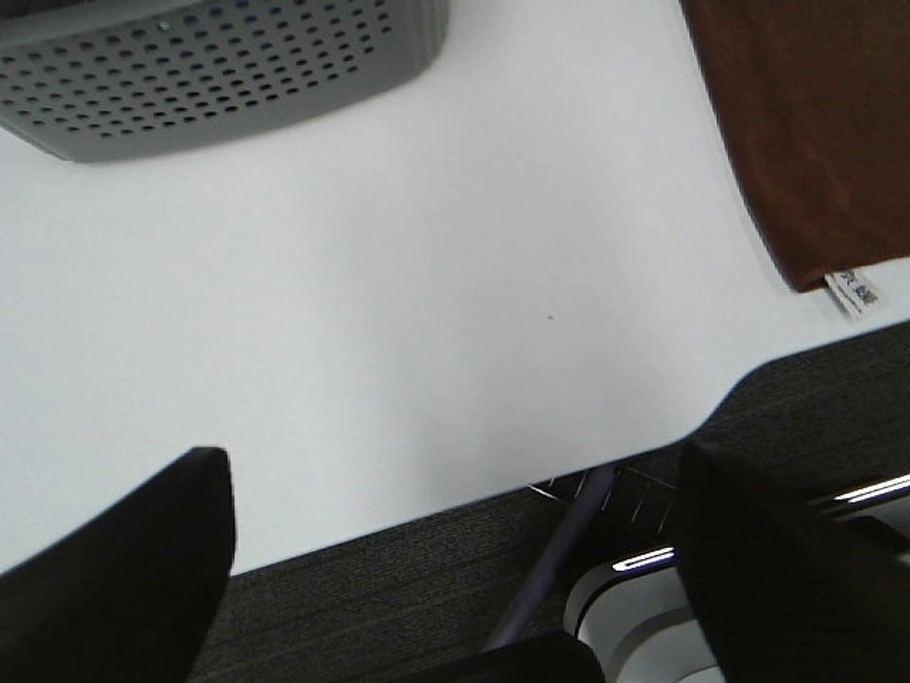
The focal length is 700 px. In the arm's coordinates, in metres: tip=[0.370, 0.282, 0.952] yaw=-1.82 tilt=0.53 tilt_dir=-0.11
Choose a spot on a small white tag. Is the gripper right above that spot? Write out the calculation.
Small white tag: at (858, 295)
Going straight down, the gripper lands at: (478, 452)
Offset right in the picture ≈ 0.185 m
Offset up in the picture ≈ 0.079 m
Picture right, in the arm's axes = (cos(yaw), sin(yaw)) = (cos(-1.82), sin(-1.82)) = (-0.247, -0.969)
Picture up, in the arm's axes = (-sin(yaw), cos(yaw)) = (0.969, -0.247)
Move = offset right × picture right + offset up × picture up = 0.185 × (-0.247, -0.969) + 0.079 × (0.969, -0.247) = (0.031, -0.199) m
New position = tip + move = (0.370, 0.282) + (0.031, -0.199) = (0.401, 0.083) m
Distance to move = √(0.031² + (-0.199)²) = 0.201 m
Lined up (within 0.02 m)? 0.201 ≥ 0.02, so no
